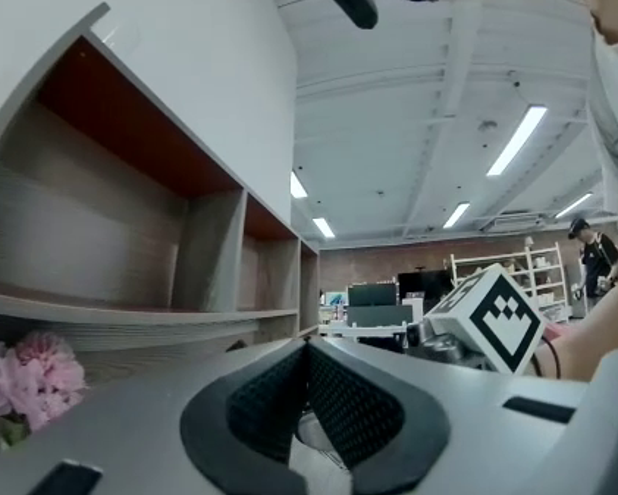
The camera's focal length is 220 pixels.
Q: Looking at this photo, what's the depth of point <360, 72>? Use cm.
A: 155 cm
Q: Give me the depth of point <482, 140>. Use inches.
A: 87 in
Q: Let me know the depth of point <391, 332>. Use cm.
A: 246 cm
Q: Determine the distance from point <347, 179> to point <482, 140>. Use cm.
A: 196 cm
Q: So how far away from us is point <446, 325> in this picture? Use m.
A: 0.15 m
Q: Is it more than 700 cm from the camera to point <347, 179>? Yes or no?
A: no
